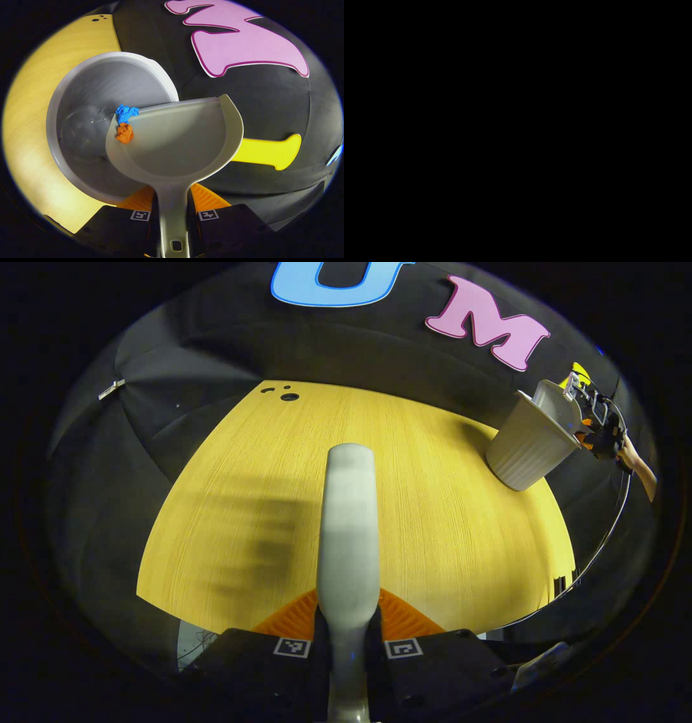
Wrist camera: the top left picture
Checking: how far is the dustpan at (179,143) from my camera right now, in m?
0.169 m
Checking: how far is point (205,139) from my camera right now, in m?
0.163 m
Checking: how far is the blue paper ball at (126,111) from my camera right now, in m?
0.184 m
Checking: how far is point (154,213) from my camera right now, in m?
0.066 m
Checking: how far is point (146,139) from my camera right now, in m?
0.177 m
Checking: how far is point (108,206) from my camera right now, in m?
0.061 m
